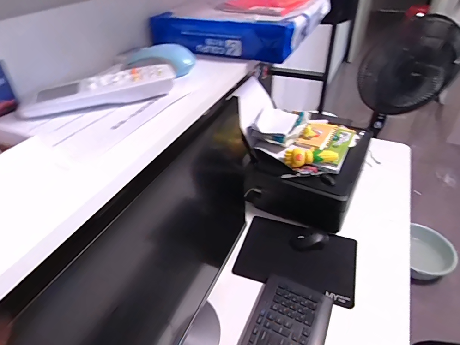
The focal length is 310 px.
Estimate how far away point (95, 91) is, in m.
0.33
